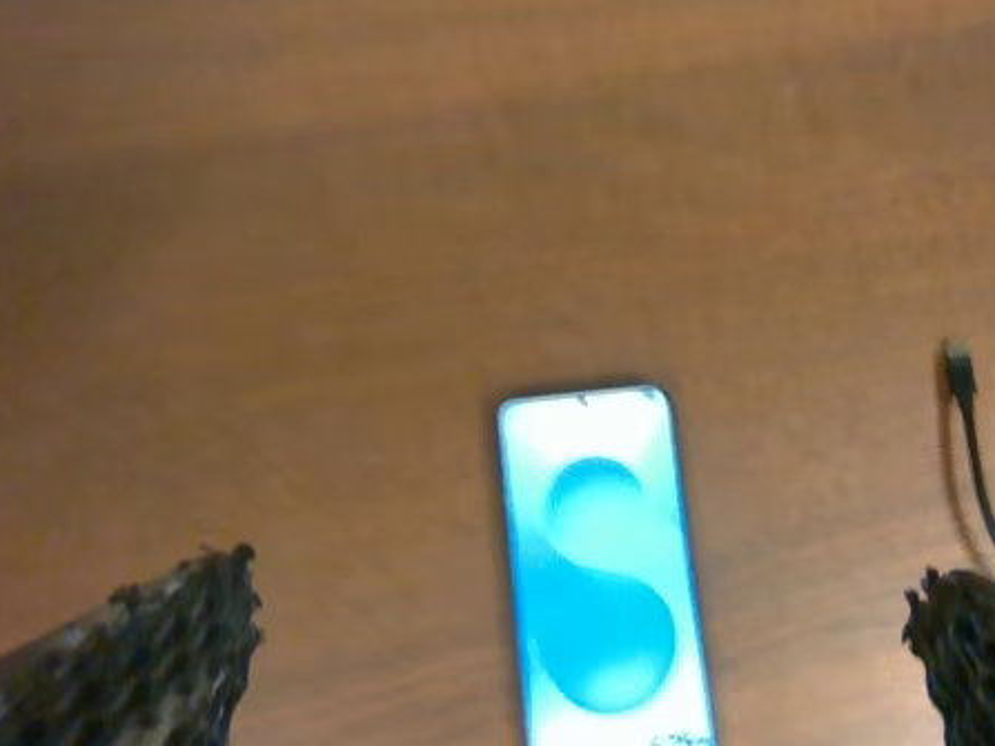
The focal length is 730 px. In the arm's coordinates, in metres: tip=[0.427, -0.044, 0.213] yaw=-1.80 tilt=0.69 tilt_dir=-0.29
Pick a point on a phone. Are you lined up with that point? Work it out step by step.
Phone: at (599, 564)
Spot straight below the gripper: (570, 546)
Error right in the picture ~ 0.012 m
Error up in the picture ~ -0.007 m
Picture right, in the arm's axes = (cos(yaw), sin(yaw)) = (cos(-1.80), sin(-1.80)) = (-0.227, -0.974)
Picture up, in the arm's axes = (-sin(yaw), cos(yaw)) = (0.974, -0.227)
Move = error right * picture right + error up * picture up = 0.012 * (-0.227, -0.974) + (-0.007) * (0.974, -0.227) = (-0.010, -0.010) m
New position = tip + move = (0.427, -0.044) + (-0.010, -0.010) = (0.417, -0.054) m
Length of the move = sqrt((-0.010)**2 + (-0.010)**2) = 0.014 m
Lined up (within 0.02 m)? 0.014 < 0.02, so yes
